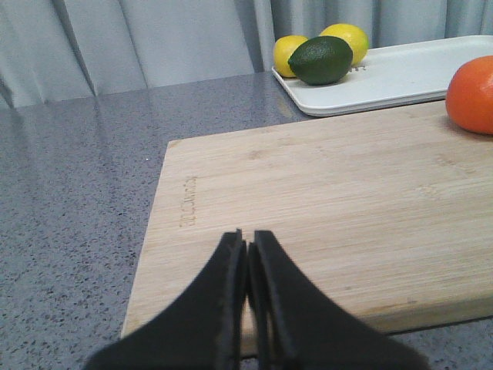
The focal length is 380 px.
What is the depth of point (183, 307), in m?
0.075
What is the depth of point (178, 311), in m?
0.074
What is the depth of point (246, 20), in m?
0.653
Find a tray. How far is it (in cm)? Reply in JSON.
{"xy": [401, 75], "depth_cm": 52.8}
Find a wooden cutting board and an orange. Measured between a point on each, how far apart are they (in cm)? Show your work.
Wooden cutting board: at (375, 198), depth ≈ 23.8 cm
Orange: at (470, 92), depth ≈ 28.5 cm
Gap in the image plane ≈ 11.5 cm
Depth gap = 28.5 - 23.8 = 4.7 cm
Distance = sqrt(gap in the image plane^2 + depth gap^2) = sqrt(11.5^2 + 4.7^2) = 12.4 cm
